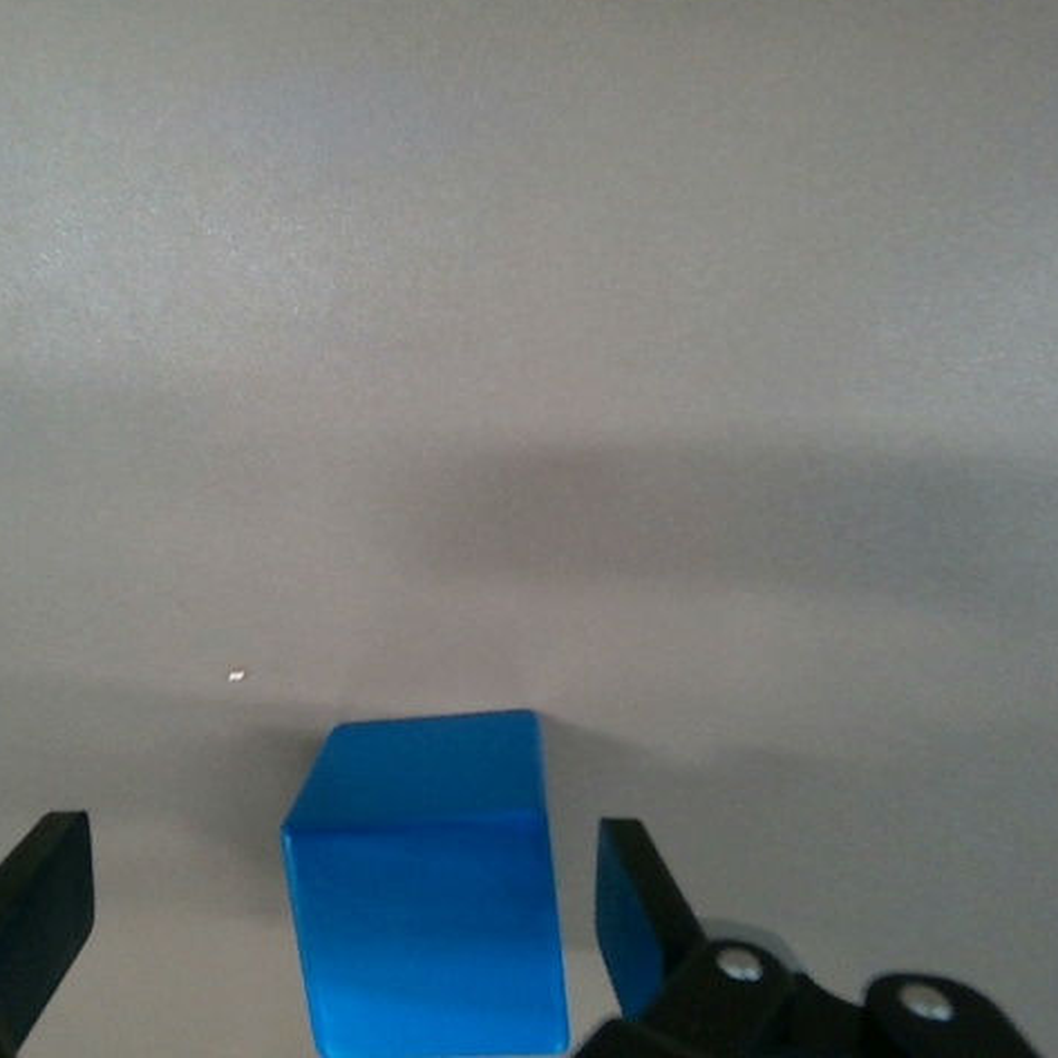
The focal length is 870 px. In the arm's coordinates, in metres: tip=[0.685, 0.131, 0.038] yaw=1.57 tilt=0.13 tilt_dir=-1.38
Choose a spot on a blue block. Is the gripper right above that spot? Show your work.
Blue block: at (423, 902)
Going straight down, the gripper lands at: (353, 839)
Error right in the image ~ 0.014 m
Error up in the image ~ -0.006 m
Image right, in the arm's axes = (cos(yaw), sin(yaw)) = (cos(1.57), sin(1.57)) = (0.001, 1.000)
Image up, in the arm's axes = (-sin(yaw), cos(yaw)) = (-1.000, 0.001)
Move = error right * image right + error up * image up = 0.014 * (0.001, 1.000) + (-0.006) * (-1.000, 0.001) = (0.006, 0.014) m
Target = tip + move = (0.685, 0.131) + (0.006, 0.014) = (0.691, 0.145) m
Distance to move = sqrt(0.006**2 + 0.014**2) = 0.015 m
Lined up (within 0.02 m)? 0.015 < 0.02, so yes
